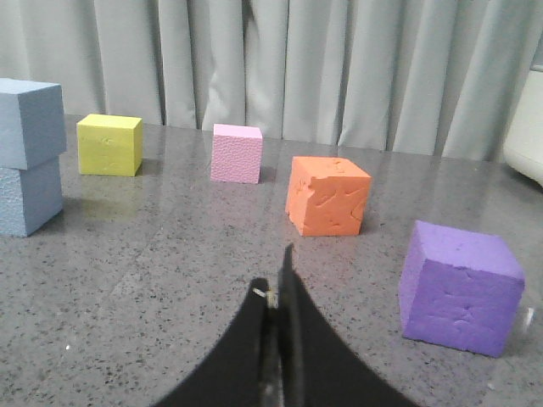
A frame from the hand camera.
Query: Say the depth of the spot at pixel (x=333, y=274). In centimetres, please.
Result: roughly 33.5 cm
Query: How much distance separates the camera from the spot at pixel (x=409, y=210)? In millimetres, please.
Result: roughly 487 mm
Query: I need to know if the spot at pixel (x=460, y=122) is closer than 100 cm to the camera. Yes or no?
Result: yes
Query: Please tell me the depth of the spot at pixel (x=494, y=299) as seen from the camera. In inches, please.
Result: roughly 9.7 in
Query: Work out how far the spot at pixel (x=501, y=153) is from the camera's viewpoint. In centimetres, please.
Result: roughly 75.1 cm
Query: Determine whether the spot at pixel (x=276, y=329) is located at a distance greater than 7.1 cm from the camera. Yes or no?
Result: yes
